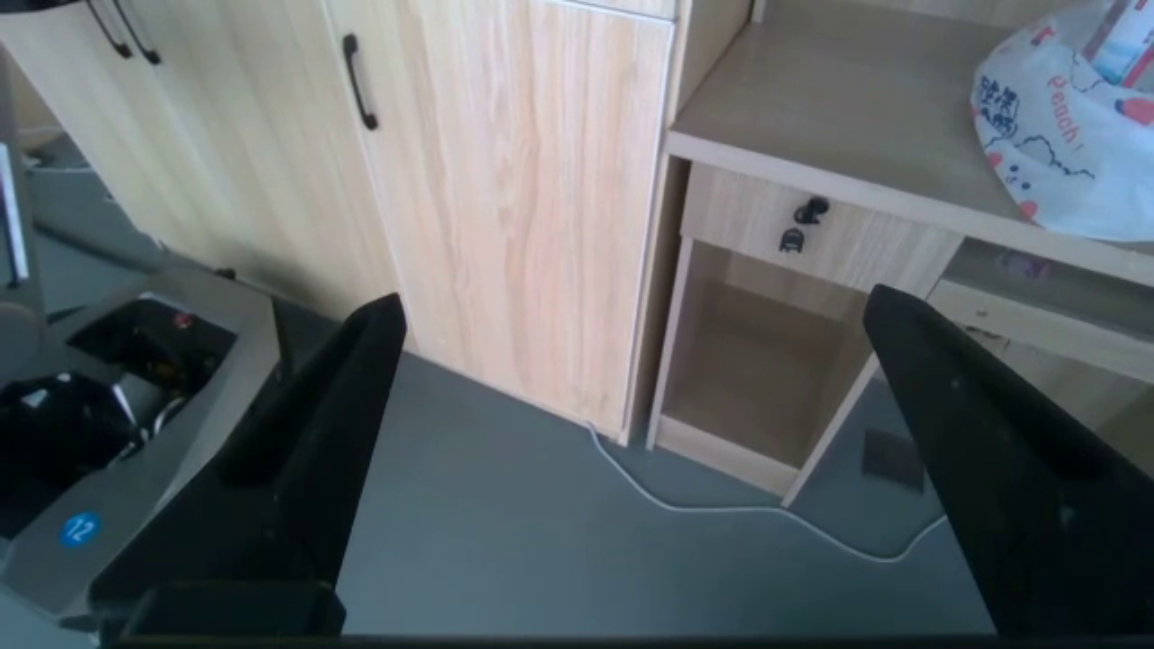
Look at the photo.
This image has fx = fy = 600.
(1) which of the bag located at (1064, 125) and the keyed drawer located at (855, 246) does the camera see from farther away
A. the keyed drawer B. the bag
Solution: A
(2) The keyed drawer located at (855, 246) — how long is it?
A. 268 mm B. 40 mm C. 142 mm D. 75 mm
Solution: A
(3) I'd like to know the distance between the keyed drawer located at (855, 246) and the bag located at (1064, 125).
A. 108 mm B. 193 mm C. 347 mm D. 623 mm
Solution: B
